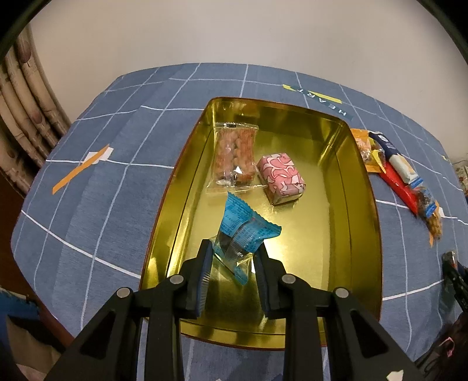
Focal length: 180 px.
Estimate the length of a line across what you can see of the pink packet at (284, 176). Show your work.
True size: about 3.7 cm
Edge pixels: (264, 184), (298, 171)
Size in pixels = sqrt((298 - 264)^2 + (184 - 171)^2) = 36 px
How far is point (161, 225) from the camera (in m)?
0.124
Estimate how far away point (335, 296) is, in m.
0.061
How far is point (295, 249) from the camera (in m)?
0.159
